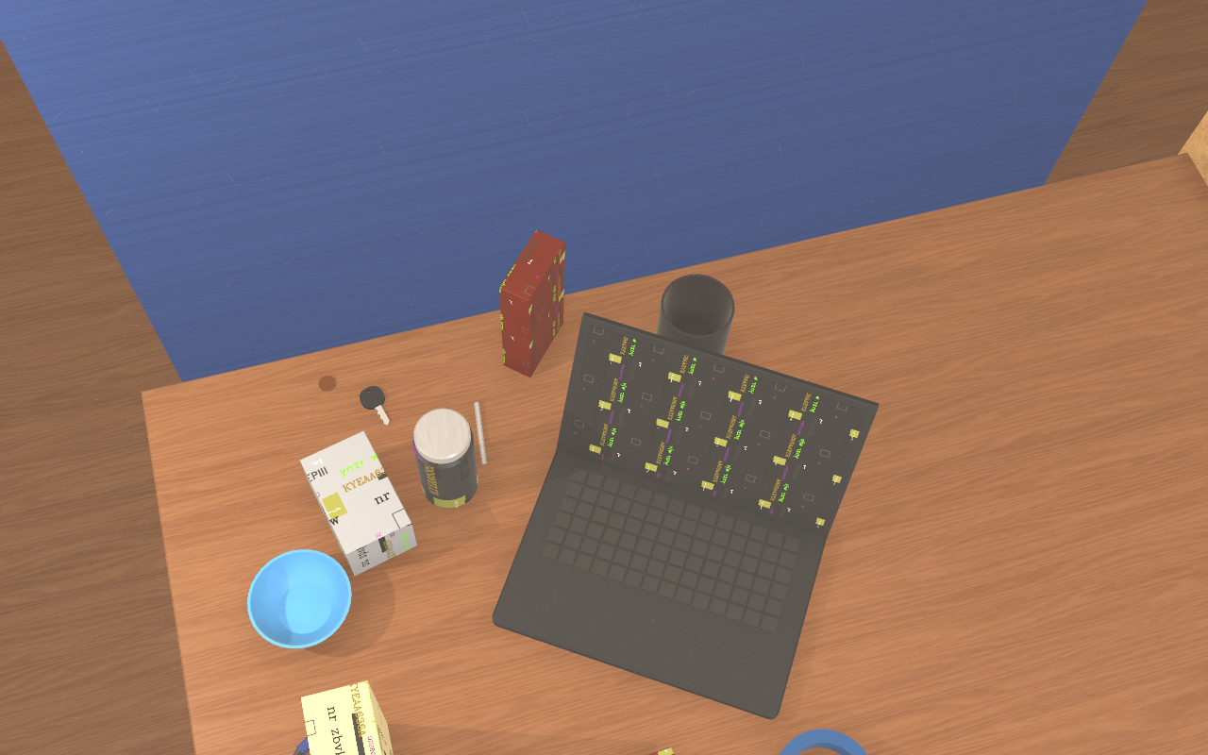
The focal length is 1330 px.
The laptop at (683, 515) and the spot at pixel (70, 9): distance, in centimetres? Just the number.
81

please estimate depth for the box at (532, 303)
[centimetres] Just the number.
142

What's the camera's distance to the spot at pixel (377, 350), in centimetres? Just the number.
157

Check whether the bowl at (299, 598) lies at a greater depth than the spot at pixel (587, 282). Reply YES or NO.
NO.

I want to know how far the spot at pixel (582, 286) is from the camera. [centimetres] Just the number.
202

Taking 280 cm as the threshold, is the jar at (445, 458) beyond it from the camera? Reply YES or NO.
NO.

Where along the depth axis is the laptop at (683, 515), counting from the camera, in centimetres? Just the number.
147

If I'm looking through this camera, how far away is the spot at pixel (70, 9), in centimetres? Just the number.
128

